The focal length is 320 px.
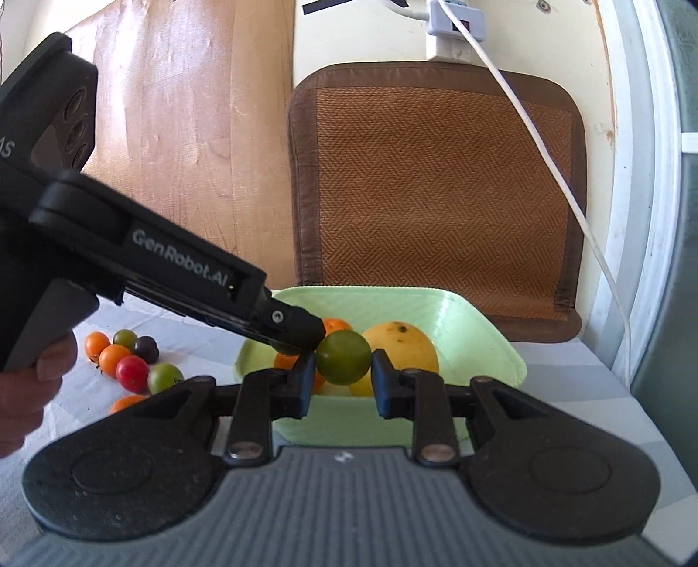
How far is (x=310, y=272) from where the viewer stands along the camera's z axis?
1.419ft

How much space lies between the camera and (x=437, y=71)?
309mm

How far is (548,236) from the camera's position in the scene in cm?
35.2

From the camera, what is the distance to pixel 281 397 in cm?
9.0

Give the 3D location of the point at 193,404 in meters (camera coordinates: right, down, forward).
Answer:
(-0.037, 0.031, 0.071)

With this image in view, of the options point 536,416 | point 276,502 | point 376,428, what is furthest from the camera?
point 376,428

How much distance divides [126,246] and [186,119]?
43.8 cm

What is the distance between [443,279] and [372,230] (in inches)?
4.27

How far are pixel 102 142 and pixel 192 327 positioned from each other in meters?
0.42

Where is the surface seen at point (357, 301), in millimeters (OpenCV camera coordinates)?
(16, 20, 310)

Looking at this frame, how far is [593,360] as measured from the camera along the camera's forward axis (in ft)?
0.85

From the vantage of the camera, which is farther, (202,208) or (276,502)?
(202,208)

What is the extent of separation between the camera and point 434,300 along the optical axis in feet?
0.99

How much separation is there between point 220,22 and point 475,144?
405mm

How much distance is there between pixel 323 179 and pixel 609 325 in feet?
1.46

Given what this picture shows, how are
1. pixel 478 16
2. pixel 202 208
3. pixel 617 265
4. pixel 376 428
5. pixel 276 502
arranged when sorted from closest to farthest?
pixel 276 502 → pixel 376 428 → pixel 478 16 → pixel 617 265 → pixel 202 208

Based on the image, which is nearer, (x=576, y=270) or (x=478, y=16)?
(x=478, y=16)

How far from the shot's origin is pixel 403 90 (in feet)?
1.06

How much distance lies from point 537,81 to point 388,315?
1.122 feet

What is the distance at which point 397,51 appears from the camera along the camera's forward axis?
0.33 metres

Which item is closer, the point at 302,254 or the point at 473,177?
the point at 473,177

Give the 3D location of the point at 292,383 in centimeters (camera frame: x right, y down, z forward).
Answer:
(-1.5, 3.3, 9.8)

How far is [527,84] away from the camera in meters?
0.29
